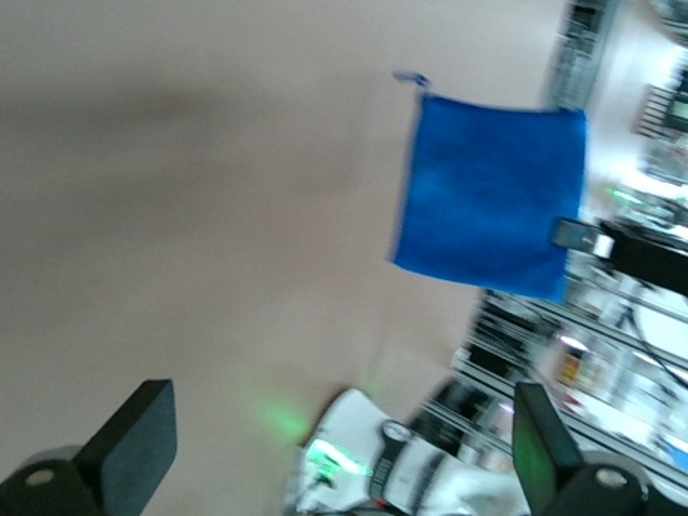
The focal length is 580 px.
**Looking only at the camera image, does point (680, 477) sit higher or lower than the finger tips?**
Lower.

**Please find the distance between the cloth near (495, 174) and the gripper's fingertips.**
~310 mm.

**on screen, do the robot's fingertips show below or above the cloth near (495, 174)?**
Below.

